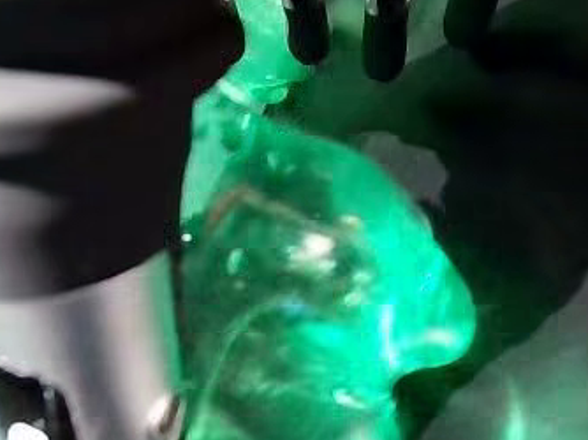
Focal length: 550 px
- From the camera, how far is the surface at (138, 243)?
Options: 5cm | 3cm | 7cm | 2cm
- 7cm
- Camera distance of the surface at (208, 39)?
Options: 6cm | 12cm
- 6cm
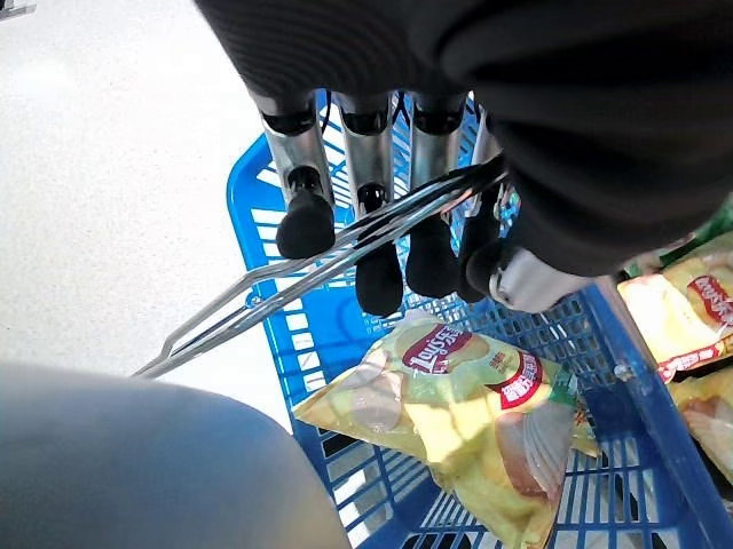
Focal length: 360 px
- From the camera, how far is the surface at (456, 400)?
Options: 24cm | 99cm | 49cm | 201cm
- 24cm
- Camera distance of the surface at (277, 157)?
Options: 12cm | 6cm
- 12cm
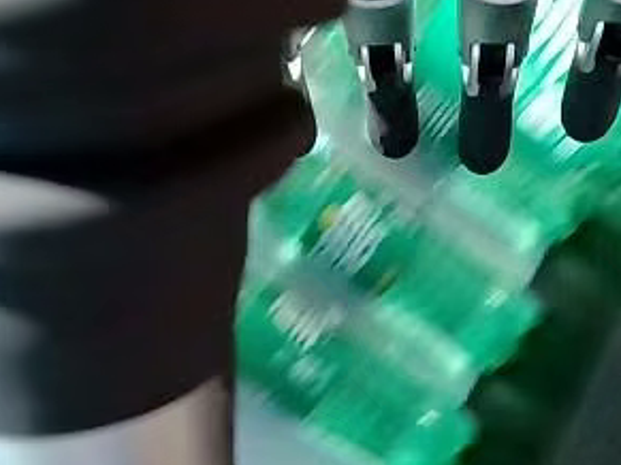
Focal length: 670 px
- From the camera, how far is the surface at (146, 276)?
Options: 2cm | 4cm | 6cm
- 6cm
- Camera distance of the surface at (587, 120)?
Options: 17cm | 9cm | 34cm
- 17cm
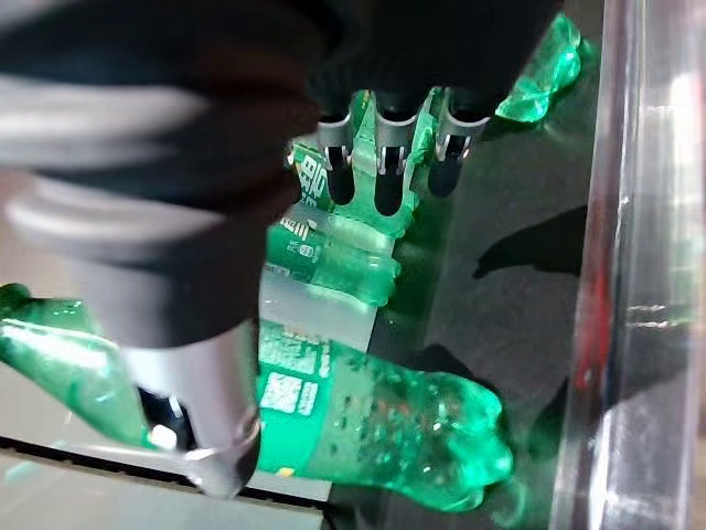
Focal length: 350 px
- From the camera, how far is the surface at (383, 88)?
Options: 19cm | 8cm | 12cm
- 8cm
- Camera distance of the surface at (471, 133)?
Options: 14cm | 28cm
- 14cm
